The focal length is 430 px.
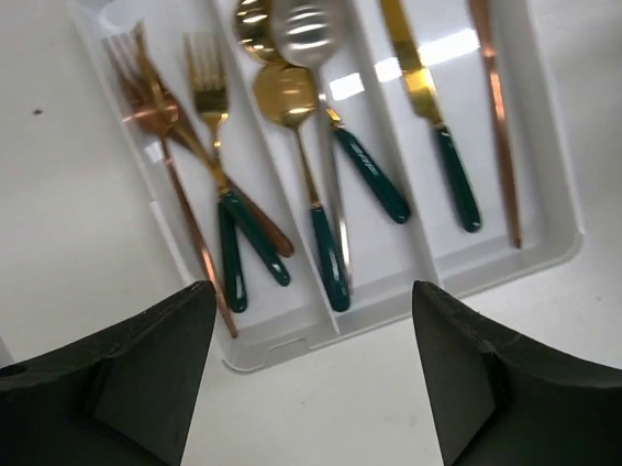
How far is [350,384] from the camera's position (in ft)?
1.149

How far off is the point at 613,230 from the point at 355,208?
0.212 m

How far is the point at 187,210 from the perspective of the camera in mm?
304

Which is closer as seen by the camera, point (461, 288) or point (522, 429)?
point (522, 429)

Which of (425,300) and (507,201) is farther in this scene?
(507,201)

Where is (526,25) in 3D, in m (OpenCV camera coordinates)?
(0.149, -0.143, 0.292)

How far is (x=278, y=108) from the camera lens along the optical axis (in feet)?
0.948

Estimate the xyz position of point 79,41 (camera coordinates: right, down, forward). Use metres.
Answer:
(-0.153, -0.127, 0.291)

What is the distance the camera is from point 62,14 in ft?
0.942

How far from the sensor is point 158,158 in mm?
301

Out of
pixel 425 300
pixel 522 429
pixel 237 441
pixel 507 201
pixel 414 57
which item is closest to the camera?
pixel 522 429

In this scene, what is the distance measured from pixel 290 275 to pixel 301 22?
171 mm

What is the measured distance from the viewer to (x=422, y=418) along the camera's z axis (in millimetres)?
361

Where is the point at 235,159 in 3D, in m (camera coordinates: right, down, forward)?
(-0.053, -0.051, 0.305)

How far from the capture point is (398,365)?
349mm

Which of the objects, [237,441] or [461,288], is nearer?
[461,288]

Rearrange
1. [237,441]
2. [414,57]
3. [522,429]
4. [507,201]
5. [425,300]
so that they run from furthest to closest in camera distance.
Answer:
[237,441] > [507,201] > [414,57] > [425,300] > [522,429]

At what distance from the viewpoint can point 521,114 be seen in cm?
30.9

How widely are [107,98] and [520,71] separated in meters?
0.290

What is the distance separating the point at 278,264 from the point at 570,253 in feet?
0.680

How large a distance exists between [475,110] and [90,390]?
0.993 feet

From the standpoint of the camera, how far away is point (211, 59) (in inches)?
11.42

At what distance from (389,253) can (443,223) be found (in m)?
0.046
